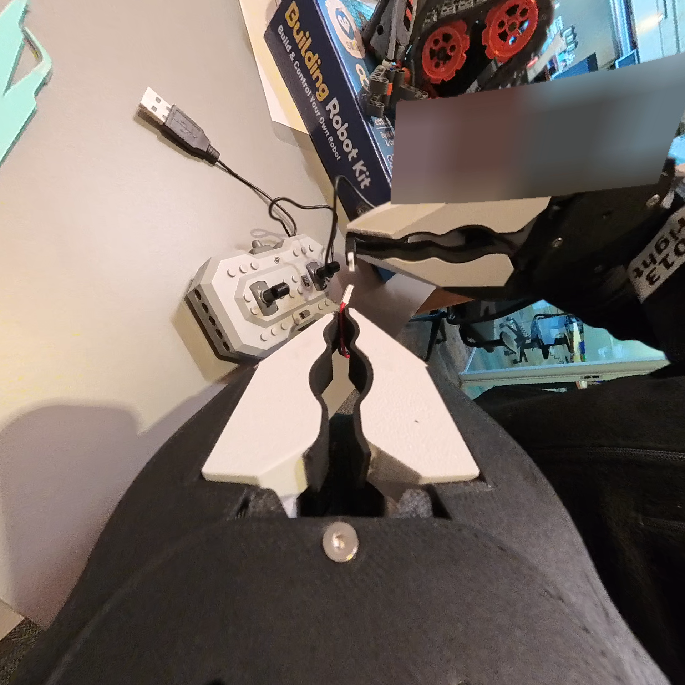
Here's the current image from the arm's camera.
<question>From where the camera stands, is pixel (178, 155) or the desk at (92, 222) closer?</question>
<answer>The desk at (92, 222) is closest.</answer>
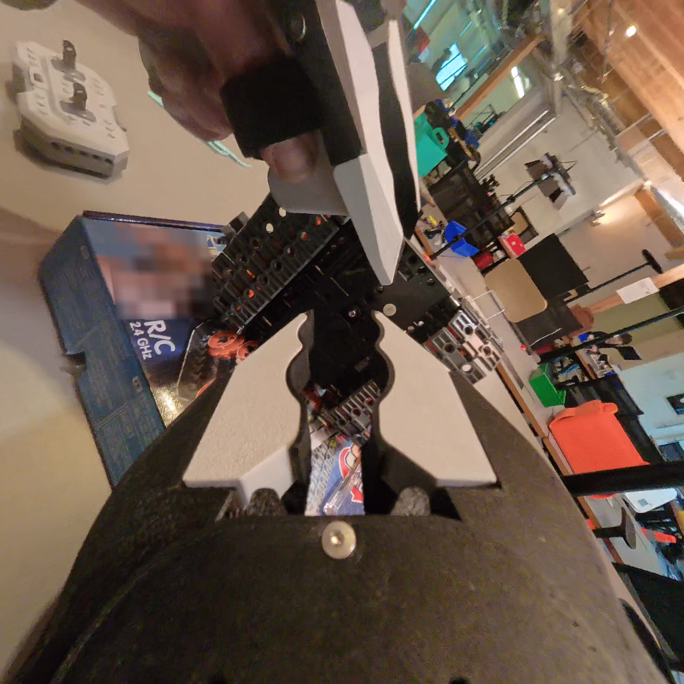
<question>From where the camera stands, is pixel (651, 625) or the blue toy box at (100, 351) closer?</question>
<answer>The blue toy box at (100, 351) is closest.</answer>
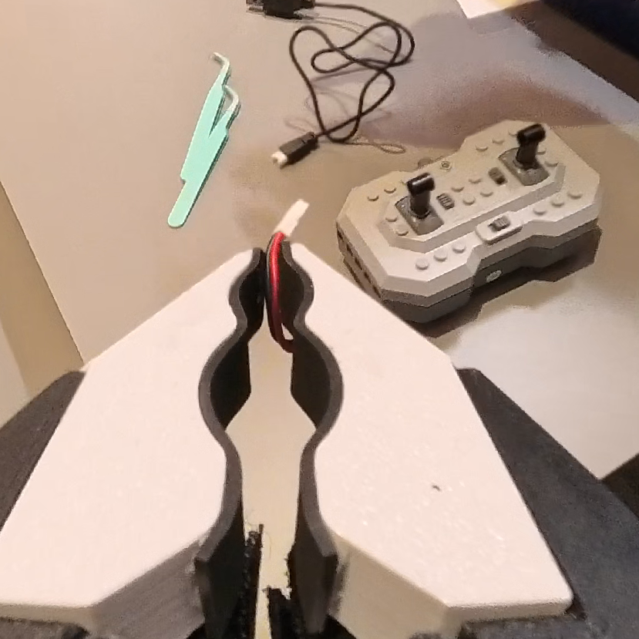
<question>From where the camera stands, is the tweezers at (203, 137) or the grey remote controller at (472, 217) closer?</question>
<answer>The grey remote controller is closest.</answer>
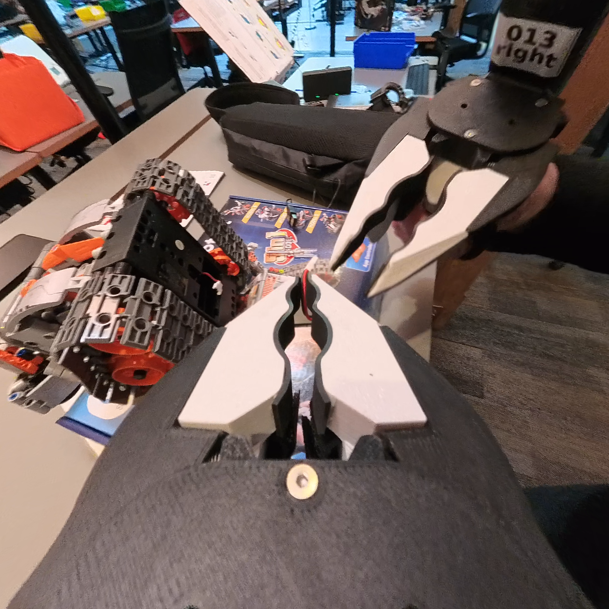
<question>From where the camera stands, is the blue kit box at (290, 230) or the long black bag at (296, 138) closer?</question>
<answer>The blue kit box is closest.</answer>
